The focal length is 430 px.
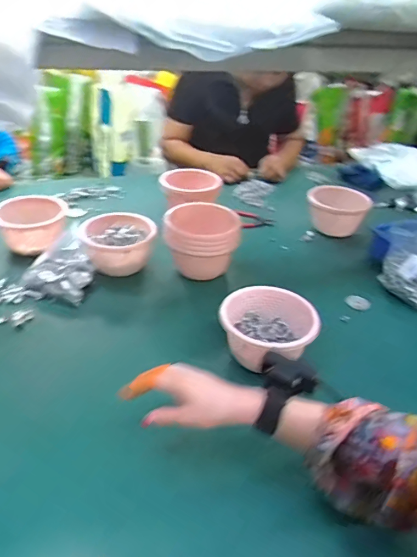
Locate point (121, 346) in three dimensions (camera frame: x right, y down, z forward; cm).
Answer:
(-15.1, 11.8, 75.3)

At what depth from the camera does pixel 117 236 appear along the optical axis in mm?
919

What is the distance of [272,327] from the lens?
27.96 inches

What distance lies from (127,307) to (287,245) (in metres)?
0.449

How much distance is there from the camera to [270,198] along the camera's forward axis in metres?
1.308

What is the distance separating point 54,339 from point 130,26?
514 millimetres

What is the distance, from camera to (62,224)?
93.8cm

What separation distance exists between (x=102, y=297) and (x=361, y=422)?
1.805ft

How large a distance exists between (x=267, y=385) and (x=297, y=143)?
1432mm

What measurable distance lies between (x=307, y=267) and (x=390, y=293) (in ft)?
0.656

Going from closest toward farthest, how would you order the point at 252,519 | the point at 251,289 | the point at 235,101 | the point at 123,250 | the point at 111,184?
1. the point at 252,519
2. the point at 251,289
3. the point at 123,250
4. the point at 111,184
5. the point at 235,101

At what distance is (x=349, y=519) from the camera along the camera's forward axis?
1.639ft

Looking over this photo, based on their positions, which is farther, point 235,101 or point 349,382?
point 235,101

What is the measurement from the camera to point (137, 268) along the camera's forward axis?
87.3 centimetres

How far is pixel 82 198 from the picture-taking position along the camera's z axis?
123.7 centimetres

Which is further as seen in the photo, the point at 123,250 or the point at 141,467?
the point at 123,250

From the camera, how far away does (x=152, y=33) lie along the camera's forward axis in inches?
16.13

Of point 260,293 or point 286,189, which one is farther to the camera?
point 286,189

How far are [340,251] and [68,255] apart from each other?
0.633 m

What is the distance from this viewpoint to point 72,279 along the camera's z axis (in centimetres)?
84.2

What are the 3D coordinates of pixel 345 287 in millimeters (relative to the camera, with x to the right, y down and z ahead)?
(314, 21, 992)

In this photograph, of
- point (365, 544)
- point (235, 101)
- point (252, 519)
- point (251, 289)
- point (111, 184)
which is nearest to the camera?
point (365, 544)

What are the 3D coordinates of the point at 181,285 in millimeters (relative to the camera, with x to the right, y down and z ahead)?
(-55, 14, 893)
